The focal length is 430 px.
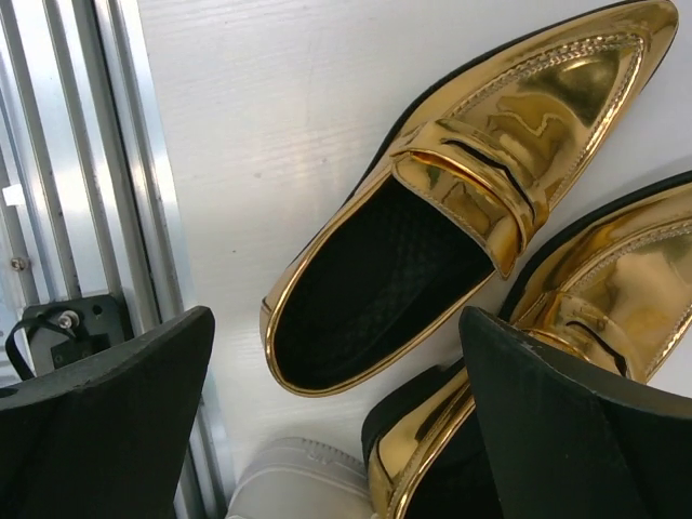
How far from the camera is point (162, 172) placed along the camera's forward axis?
28.2 centimetres

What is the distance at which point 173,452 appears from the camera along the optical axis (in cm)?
11.6

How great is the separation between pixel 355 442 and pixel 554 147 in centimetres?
22.7

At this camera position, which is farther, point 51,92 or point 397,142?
point 51,92

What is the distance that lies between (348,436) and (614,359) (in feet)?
0.578

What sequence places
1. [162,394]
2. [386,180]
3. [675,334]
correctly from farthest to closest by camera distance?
1. [675,334]
2. [386,180]
3. [162,394]

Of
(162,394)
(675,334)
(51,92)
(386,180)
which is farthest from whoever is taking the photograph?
(51,92)

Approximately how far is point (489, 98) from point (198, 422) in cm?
28.6

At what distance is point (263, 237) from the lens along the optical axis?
0.284 meters

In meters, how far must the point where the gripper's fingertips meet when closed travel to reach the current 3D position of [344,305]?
0.095

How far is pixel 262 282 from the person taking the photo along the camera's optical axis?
0.288m

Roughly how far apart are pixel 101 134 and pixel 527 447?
30.1 centimetres

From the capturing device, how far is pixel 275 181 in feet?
0.916

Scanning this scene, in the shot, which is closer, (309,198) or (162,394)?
(162,394)

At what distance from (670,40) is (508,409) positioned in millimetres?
234

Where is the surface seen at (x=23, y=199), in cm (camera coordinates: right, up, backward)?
(-21.8, 4.3, -28.2)

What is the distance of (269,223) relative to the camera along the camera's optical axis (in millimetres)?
283

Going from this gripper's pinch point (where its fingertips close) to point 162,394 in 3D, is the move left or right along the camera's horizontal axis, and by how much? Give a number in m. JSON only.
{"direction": "left", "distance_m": 0.044}

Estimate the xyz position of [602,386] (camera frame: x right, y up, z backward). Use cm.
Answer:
(5.1, -2.5, -8.3)

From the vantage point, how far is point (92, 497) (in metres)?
0.079

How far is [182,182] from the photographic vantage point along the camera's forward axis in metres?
0.281

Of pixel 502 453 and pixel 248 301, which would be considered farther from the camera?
pixel 248 301

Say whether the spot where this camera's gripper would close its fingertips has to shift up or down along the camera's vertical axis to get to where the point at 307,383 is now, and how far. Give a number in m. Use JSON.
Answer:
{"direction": "down", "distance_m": 0.034}

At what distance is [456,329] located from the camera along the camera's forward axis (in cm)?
28.7

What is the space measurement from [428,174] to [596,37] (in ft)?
0.403

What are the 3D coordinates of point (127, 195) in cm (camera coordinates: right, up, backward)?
(-14.9, 4.6, -28.7)

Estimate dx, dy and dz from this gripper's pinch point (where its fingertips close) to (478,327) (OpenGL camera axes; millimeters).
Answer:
(45, 0, 16)
